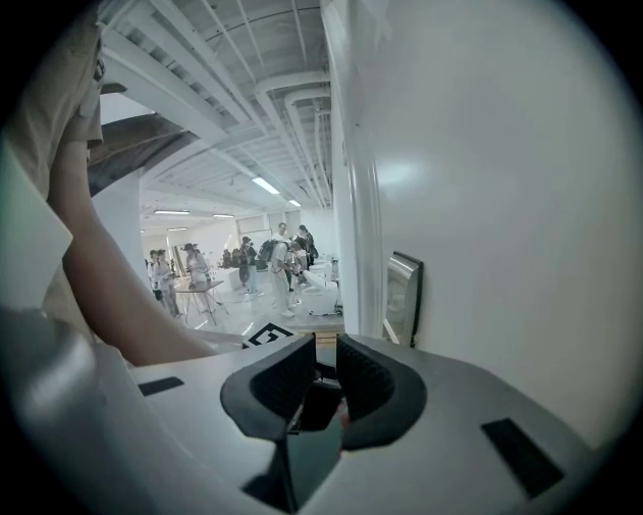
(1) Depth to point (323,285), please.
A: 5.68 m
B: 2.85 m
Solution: B
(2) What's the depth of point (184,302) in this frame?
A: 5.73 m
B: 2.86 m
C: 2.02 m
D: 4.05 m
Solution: B
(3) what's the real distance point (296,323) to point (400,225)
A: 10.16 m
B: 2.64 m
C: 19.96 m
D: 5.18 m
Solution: B
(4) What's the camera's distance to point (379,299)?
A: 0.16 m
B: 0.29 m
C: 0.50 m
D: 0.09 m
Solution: B
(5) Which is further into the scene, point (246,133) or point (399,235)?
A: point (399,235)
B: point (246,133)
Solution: B
